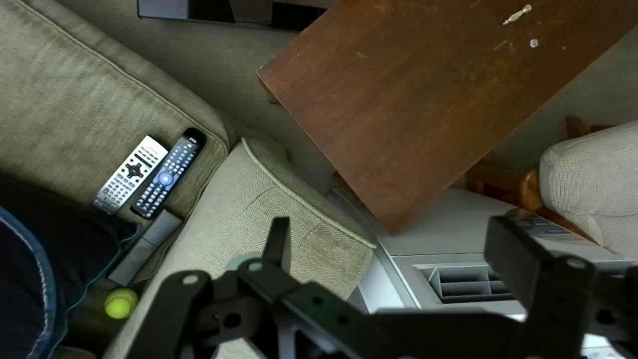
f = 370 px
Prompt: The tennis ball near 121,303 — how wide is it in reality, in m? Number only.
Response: 0.059

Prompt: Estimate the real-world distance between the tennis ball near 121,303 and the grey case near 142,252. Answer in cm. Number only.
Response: 10.9

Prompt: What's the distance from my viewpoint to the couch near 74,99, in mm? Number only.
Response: 711

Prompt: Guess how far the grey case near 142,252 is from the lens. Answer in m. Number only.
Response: 0.776

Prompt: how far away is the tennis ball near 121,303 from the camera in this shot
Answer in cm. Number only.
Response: 75.5

